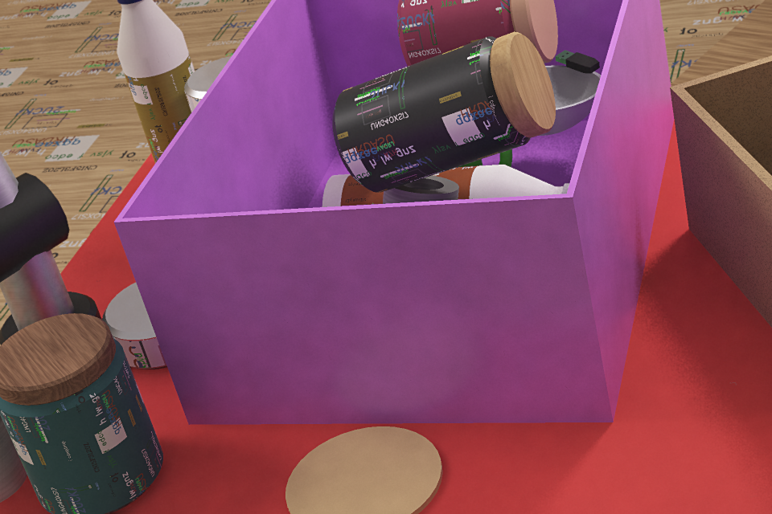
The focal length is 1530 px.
Distance from camera: which is greater, the plug at [578, 62] or the surface at [320, 263]? Answer in JSON.

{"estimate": "plug at [578, 62]"}

Distance from camera: which is greater, the jar at [444, 112] or the surface at [88, 177]? Answer in JSON.

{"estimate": "surface at [88, 177]"}

Distance from camera: which is greater, the surface at [241, 201] or the coaster at [367, 474]? Answer in JSON.

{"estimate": "surface at [241, 201]"}

Distance from camera: which is greater, the surface at [265, 70] or the surface at [421, 159]? Answer in JSON.

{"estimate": "surface at [265, 70]"}

